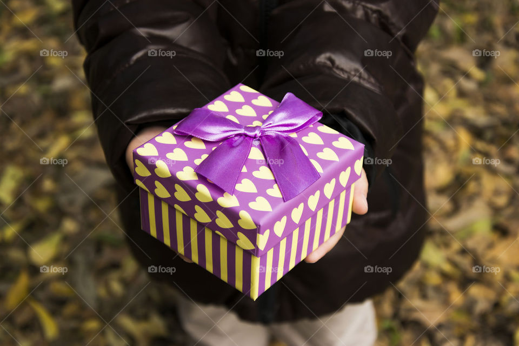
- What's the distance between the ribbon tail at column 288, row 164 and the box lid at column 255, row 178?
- 22 mm
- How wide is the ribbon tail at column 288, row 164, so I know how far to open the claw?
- 23 mm
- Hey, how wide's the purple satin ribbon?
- 82 mm
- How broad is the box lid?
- 104 mm
